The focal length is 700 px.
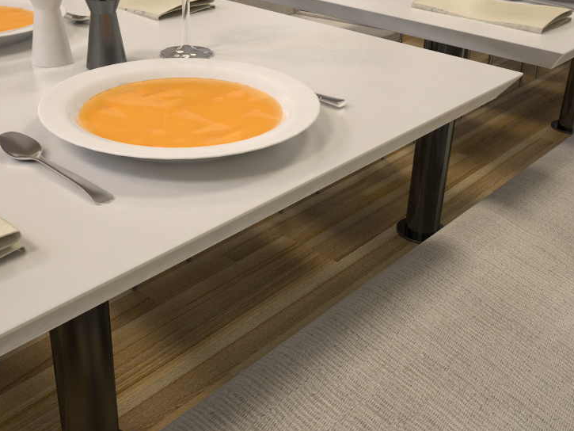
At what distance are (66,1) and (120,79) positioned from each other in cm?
57

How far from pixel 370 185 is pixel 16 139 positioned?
5.67ft

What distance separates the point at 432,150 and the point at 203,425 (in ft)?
4.42

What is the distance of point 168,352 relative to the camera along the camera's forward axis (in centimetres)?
161

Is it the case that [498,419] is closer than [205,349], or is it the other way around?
[498,419]

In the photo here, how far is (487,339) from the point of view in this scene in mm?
935

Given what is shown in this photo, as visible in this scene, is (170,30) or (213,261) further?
(213,261)

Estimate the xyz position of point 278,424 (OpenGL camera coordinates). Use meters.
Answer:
(-0.01, -0.22, -0.77)

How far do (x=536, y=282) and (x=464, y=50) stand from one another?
3.06 feet

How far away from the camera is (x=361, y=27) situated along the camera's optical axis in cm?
237

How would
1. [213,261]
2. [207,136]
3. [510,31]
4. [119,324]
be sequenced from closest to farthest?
[207,136] < [510,31] < [119,324] < [213,261]

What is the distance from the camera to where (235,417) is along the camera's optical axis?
76 cm

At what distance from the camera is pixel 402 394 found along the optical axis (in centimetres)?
83

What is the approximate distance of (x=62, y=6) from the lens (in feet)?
3.82

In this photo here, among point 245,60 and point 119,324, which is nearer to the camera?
point 245,60

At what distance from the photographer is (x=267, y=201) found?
668mm

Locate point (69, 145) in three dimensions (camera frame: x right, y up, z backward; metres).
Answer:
(-0.24, 0.08, -0.76)

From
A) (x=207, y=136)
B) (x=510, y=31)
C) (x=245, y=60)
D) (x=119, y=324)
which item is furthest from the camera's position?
(x=119, y=324)

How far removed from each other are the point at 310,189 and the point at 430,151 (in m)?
1.26

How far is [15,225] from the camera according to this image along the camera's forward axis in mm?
610

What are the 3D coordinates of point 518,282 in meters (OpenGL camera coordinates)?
(0.34, -0.10, -1.04)

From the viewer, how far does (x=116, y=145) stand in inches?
27.0

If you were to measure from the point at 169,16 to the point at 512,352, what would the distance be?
82 cm
